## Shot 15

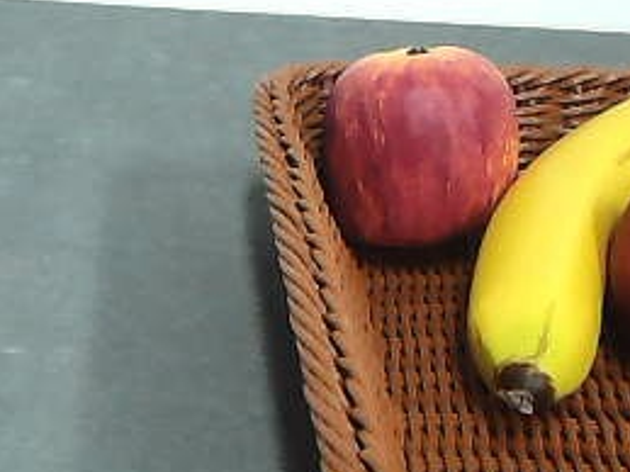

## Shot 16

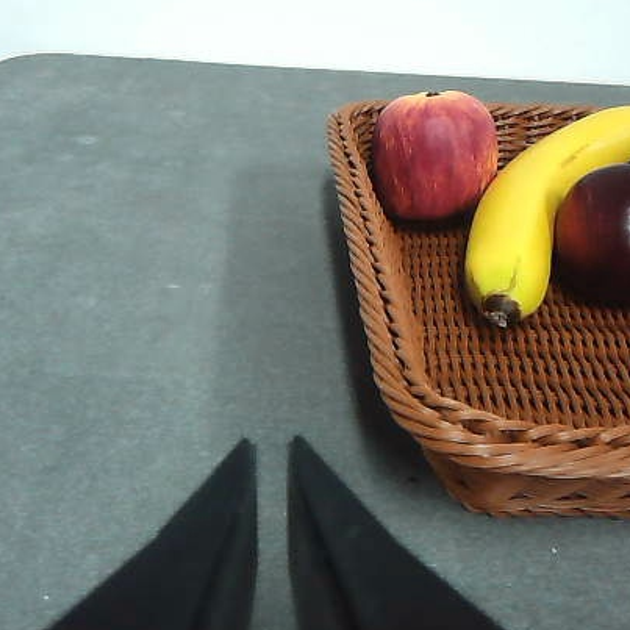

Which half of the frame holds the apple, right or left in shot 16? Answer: right
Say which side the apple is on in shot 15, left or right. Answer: right
